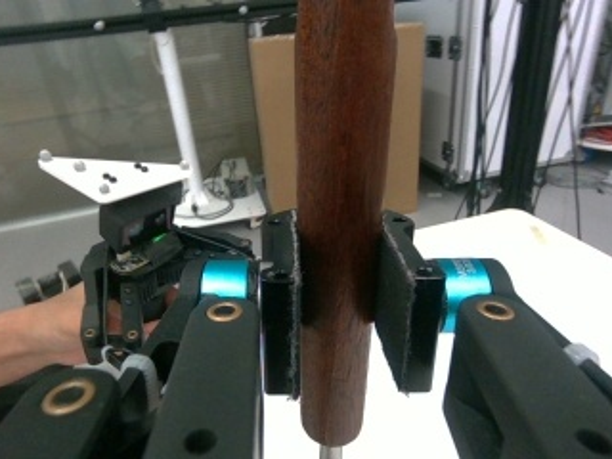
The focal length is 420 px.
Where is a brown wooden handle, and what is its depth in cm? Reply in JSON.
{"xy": [345, 192], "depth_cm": 8.3}
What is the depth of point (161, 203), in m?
0.267
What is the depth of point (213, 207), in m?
2.327
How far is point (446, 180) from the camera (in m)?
2.340
